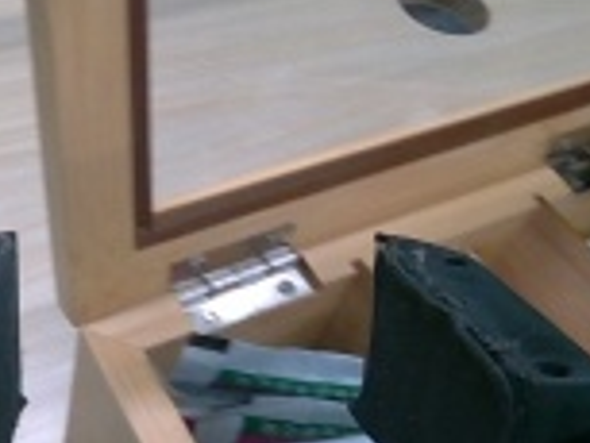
<question>Checking: how far is pixel (260, 36) from my camera right now (millimetres)?</question>
<answer>419 mm</answer>
<question>Checking: how far is pixel (90, 159) from my camera right now (millimetres)?</question>
<answer>182 mm</answer>
<question>Checking: how far is pixel (306, 271) from my camera right now (millimetres)?</question>
<answer>233 mm</answer>
